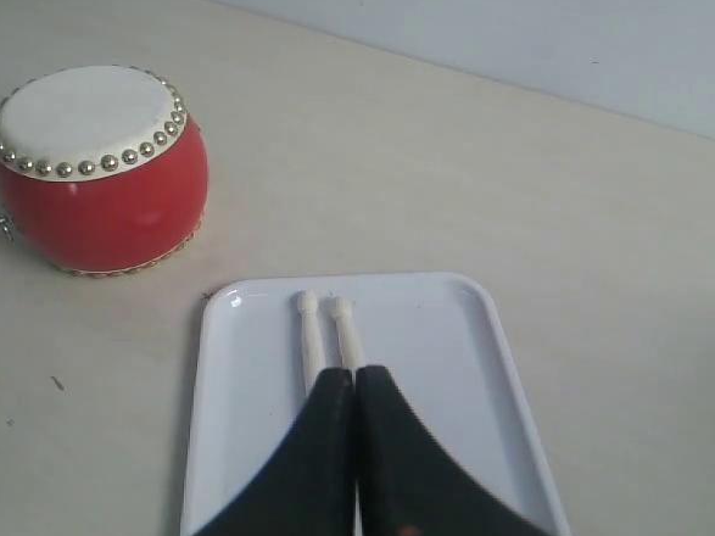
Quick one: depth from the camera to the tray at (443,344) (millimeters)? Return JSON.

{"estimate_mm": 401}

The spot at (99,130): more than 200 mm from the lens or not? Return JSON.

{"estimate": true}

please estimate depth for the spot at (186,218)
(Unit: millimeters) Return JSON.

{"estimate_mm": 422}

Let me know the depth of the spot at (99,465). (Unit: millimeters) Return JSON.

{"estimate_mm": 338}

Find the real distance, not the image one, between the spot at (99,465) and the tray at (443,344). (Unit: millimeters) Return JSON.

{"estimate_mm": 219}

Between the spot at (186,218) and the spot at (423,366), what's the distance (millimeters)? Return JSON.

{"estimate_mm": 193}

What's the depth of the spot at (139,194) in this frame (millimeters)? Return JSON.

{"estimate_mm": 376}

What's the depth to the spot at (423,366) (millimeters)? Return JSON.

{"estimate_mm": 388}

